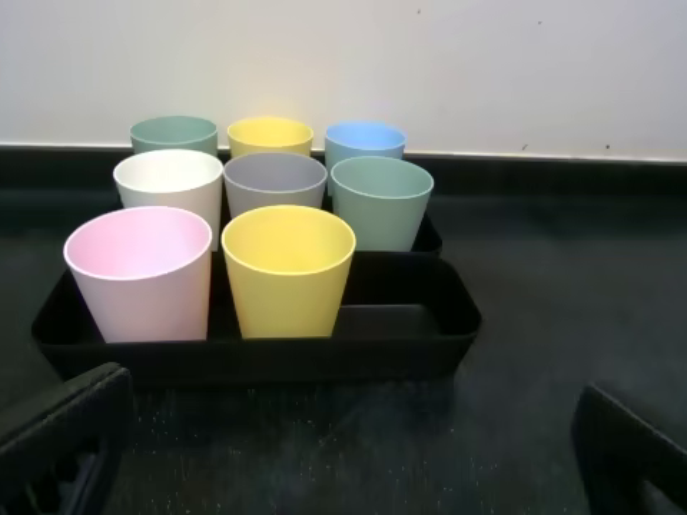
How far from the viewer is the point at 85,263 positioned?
24.4 centimetres

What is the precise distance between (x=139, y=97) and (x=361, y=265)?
27.6 centimetres

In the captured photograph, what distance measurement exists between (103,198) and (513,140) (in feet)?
1.429

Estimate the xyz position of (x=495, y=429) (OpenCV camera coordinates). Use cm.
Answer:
(8.7, 9.8, 26.6)

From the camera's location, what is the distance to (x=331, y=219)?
0.280m

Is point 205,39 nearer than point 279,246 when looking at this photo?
No

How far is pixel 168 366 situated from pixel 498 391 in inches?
7.85

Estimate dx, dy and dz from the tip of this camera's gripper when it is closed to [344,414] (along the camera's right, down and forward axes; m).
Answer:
(0.003, 0.054, 0.171)

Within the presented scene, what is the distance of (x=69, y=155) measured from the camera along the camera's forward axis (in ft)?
1.497

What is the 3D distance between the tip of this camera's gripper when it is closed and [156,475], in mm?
174

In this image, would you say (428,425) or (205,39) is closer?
(428,425)

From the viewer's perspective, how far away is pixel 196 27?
0.400 meters

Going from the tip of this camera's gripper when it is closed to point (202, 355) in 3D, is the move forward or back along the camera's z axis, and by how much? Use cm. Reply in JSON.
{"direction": "forward", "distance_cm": 15.9}

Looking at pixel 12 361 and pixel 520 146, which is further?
pixel 520 146

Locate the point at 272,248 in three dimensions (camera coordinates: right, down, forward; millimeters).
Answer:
(-45, -6, 292)

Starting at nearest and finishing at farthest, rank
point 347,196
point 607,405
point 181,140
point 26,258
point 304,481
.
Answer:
1. point 607,405
2. point 304,481
3. point 347,196
4. point 26,258
5. point 181,140

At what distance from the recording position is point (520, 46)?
1.478ft

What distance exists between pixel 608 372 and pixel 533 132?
0.284 metres

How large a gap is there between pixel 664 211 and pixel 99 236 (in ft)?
1.907

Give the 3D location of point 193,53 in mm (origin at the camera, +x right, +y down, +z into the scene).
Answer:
(-134, -183, 411)

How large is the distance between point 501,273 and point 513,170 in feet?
0.523

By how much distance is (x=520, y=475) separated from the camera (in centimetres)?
24.3

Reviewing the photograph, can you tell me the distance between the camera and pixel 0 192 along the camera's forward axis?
46.2cm

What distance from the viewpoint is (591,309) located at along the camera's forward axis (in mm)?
372

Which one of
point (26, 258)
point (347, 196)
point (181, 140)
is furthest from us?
point (181, 140)

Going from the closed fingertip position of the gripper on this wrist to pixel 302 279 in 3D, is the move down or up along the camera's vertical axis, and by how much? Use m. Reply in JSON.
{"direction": "up", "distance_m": 0.025}

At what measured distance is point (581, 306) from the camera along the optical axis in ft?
1.228
